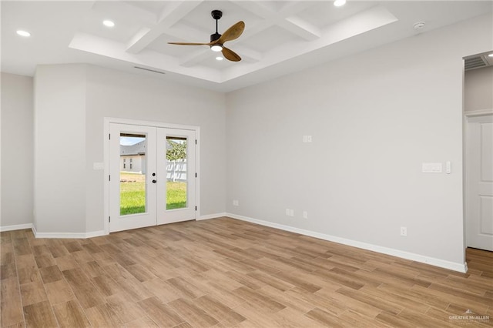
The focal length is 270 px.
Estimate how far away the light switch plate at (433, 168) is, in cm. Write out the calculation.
Edges: (421, 167), (442, 167)
Real size ≈ 28.2 cm
Size in pixels = 442 - 421 = 21 px
Depth = focal length * real size / size in pixels = 270 * 28.2 / 21 = 362.6 cm
